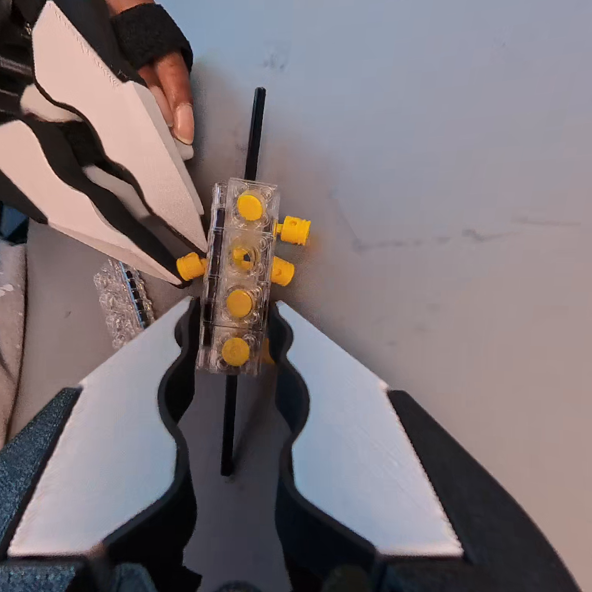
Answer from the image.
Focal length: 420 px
- Between point (14, 385) and point (333, 167), which is further from where the shot was taken?
- point (14, 385)
- Point (353, 60): less than 4 inches from camera?
- nope
- Depth to point (94, 193), please. Don't use digits.
- six inches
- Depth estimate for point (233, 21), please. Don't use digits.
- ten inches
- For this image, is the camera closer to point (42, 233) or not, when compared with point (585, 46)?
- nope
- Taking depth into account, what's the distance between point (14, 385) and point (333, 167)? Don't use digits.
- eleven inches
